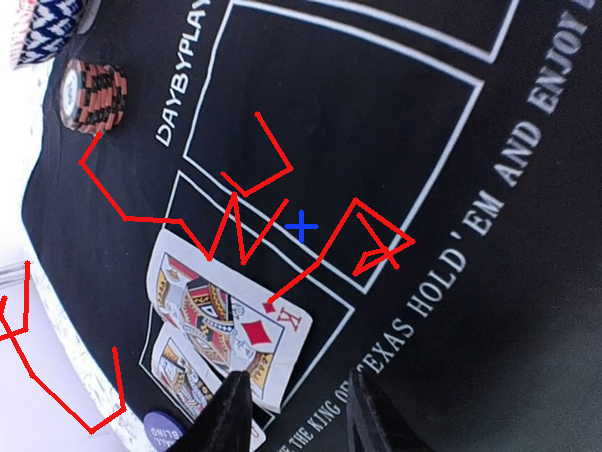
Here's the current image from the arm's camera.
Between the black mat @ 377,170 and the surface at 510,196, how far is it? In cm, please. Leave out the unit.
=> 3.8
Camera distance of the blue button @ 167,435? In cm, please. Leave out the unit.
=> 18.0
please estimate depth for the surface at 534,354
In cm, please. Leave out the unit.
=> 7.0
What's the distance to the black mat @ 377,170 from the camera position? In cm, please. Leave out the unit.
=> 8.8
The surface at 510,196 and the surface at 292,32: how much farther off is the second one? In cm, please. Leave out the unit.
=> 2.4
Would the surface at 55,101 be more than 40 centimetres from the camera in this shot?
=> Nope
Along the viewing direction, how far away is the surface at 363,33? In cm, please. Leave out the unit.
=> 8.2
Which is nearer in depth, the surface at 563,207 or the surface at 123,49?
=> surface at 563,207
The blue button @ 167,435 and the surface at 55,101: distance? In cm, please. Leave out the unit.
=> 28.9
